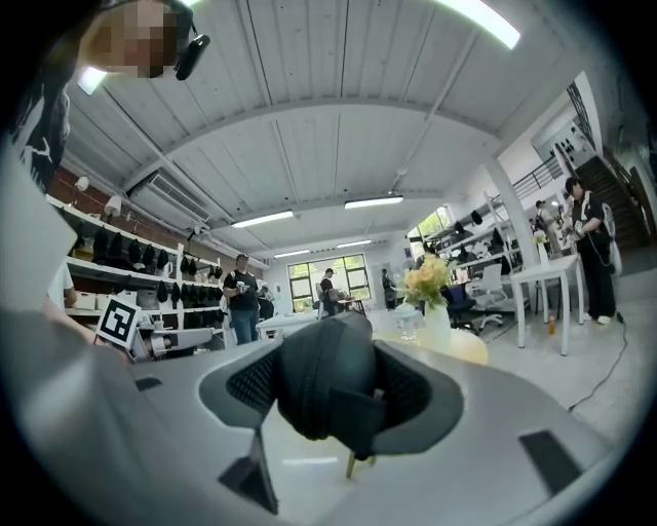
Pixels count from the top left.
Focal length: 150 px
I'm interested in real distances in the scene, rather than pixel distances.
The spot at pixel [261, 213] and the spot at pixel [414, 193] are 11.6 ft apart.
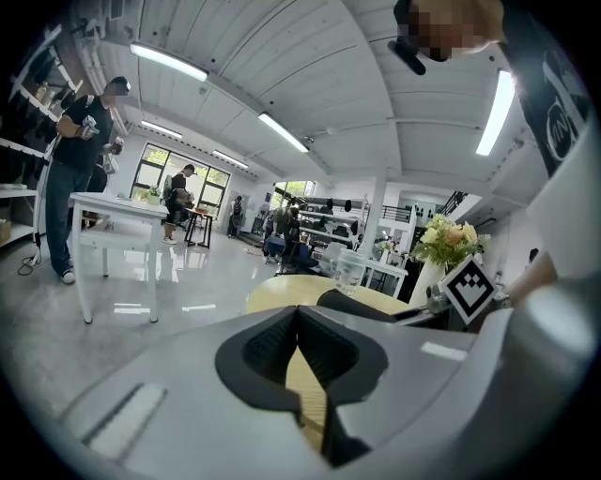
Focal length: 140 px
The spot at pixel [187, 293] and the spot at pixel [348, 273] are 5.5 ft apart.
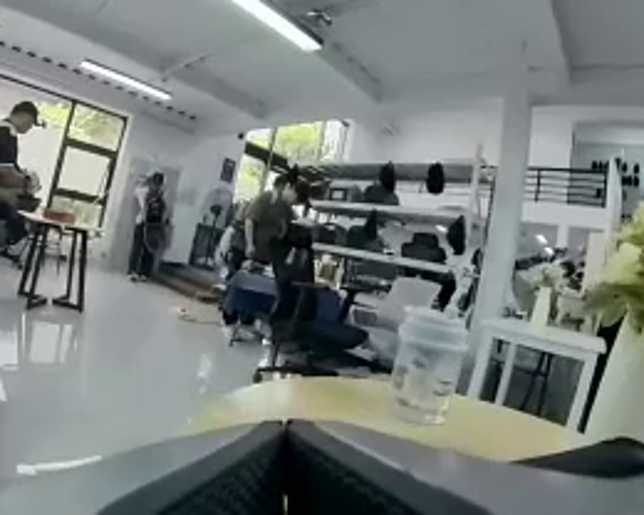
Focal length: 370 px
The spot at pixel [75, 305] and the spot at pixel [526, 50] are 14.9 ft apart.
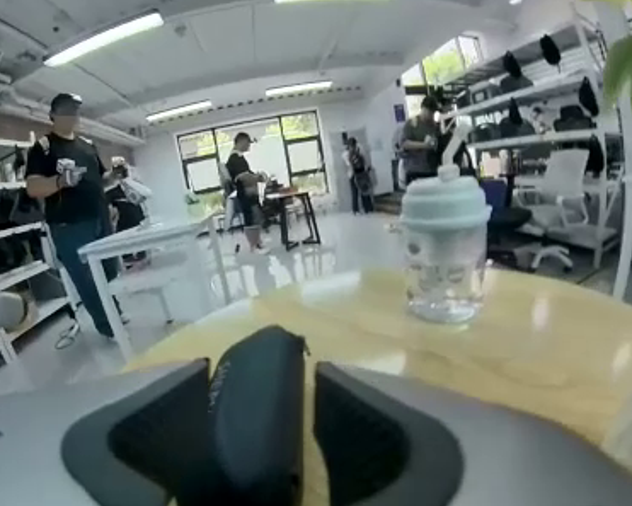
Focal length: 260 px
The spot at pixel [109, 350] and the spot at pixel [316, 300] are 6.4 ft apart.
